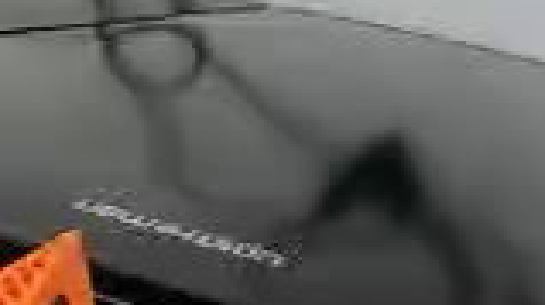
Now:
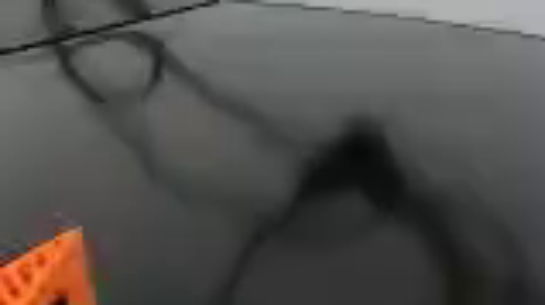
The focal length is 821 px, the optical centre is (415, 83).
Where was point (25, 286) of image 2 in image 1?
on the gripper
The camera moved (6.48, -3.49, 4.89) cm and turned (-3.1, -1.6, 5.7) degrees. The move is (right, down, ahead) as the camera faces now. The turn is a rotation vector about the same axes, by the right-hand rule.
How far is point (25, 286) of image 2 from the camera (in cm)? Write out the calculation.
In image 1: it moves with the camera, so can't triangulate
Depth by eye ≈ 15.4 cm
